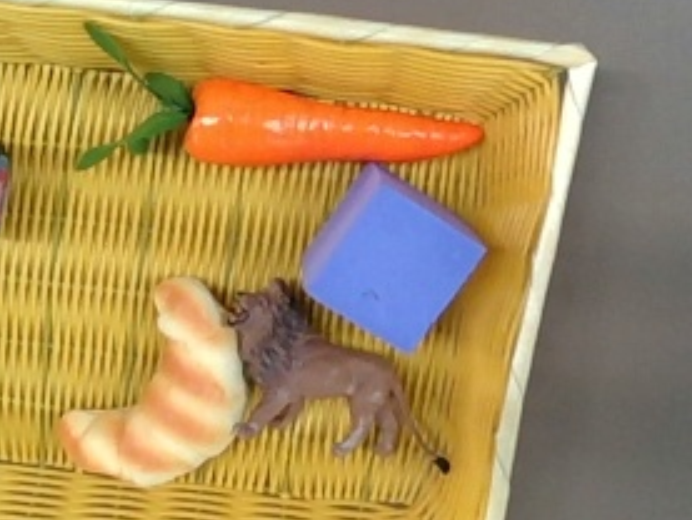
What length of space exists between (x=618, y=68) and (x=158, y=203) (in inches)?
9.46

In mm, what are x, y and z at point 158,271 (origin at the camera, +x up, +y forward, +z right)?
(-6, 501, -97)

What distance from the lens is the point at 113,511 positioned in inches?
20.24

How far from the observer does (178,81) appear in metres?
0.461

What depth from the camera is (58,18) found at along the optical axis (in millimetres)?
419

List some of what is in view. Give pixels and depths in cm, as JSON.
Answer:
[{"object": "yellow basket", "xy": [136, 18], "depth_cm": 41.4}]

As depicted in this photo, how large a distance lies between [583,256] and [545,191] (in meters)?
0.080

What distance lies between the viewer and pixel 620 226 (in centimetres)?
49.9

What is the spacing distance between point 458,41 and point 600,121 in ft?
0.360

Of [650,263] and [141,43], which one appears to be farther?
[650,263]

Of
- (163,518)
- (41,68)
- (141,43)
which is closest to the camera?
(141,43)

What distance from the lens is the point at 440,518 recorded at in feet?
1.664

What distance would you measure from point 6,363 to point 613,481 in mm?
335

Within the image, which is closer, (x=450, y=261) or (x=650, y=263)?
(x=450, y=261)

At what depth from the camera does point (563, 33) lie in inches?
18.70

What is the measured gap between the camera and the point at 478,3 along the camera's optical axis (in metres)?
0.471

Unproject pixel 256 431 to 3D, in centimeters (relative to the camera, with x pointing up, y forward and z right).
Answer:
(-8.6, 49.0, -4.6)

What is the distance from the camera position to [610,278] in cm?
50.6
